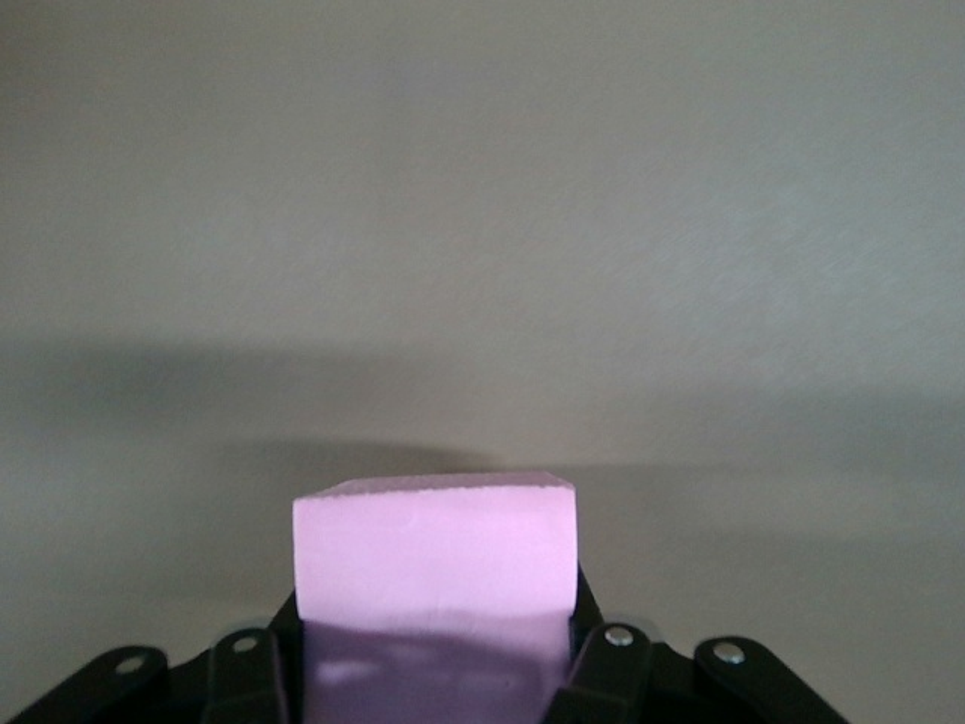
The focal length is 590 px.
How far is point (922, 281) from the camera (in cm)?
21.4
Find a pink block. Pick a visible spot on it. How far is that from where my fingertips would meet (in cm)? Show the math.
Where the fingertips would meet: pixel (447, 576), depth ≈ 16.4 cm
Pink block: pixel (438, 579), depth ≈ 12.1 cm
Forward = object depth − fingertip depth = 12.1 − 16.4 = -4.3 cm
Right of the fingertips ≈ 0.1 cm
Down from the fingertips ≈ -1.5 cm
Distance = √(forward² + right² + down²) = √((-4.3)² + 0.1² + (-1.5)²) = 4.6 cm
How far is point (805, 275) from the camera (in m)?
0.216
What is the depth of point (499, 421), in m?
0.223
